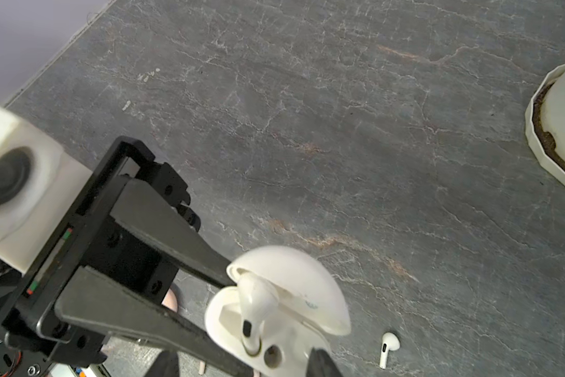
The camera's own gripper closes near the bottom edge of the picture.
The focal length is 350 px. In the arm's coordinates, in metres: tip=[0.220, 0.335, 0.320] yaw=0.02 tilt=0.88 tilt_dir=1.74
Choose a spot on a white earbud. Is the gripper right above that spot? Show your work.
White earbud: at (389, 340)
Going straight down, the gripper lands at: (255, 363)
Error right in the image ≈ 0.100 m
Error up in the image ≈ 0.004 m
Image right, in the arm's axes = (cos(yaw), sin(yaw)) = (cos(0.02), sin(0.02)) = (1.000, 0.020)
Image up, in the arm's axes = (-sin(yaw), cos(yaw)) = (-0.020, 1.000)
Move = error right * image right + error up * image up = 0.100 * (1.000, 0.020) + 0.004 * (-0.020, 1.000) = (0.100, 0.006) m
Target = tip + move = (0.220, 0.335) + (0.100, 0.006) = (0.320, 0.341) m
Distance to move = sqrt(0.100^2 + 0.006^2) = 0.100 m
Lined up (within 0.02 m)? 0.100 >= 0.02, so no
